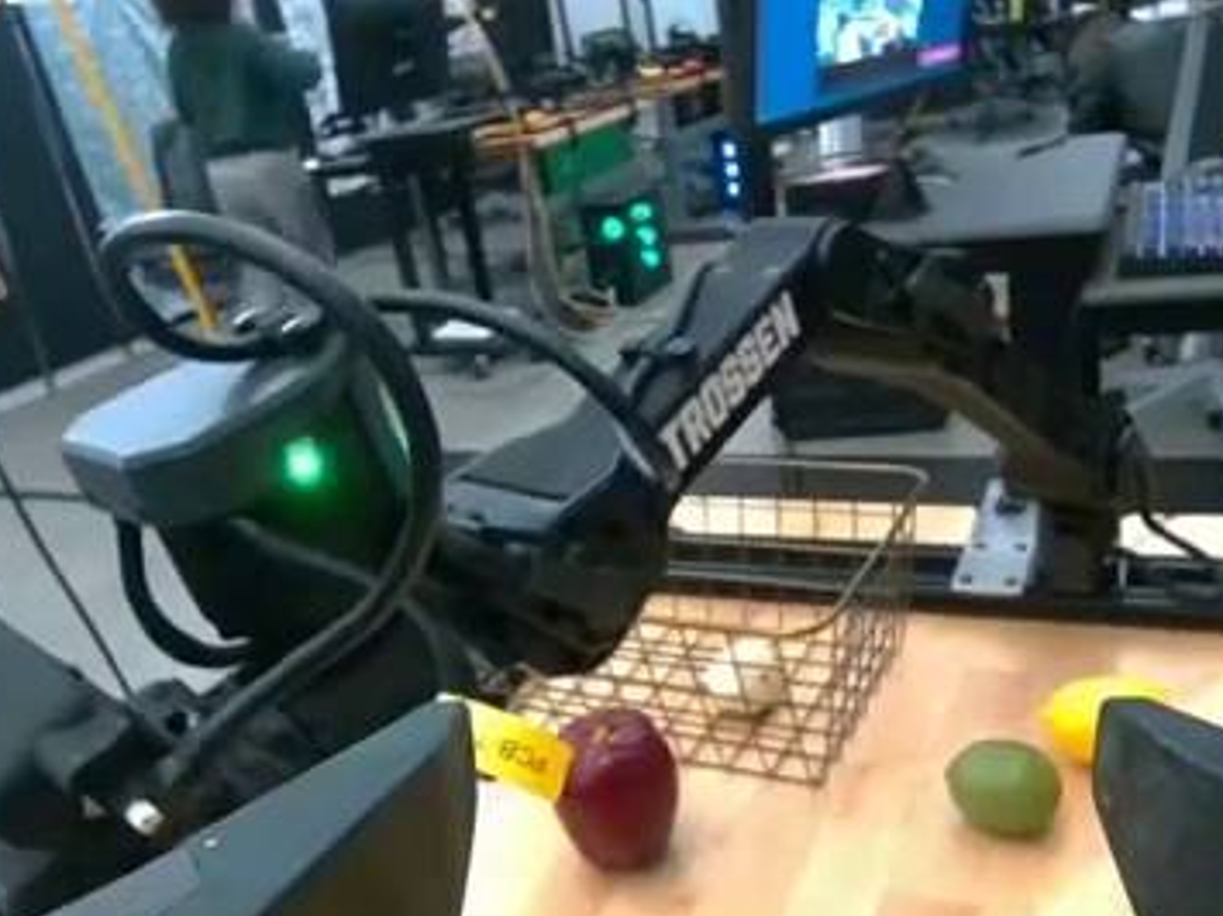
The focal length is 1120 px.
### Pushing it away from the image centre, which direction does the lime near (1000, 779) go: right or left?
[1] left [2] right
[2] right

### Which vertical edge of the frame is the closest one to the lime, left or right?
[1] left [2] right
[2] right

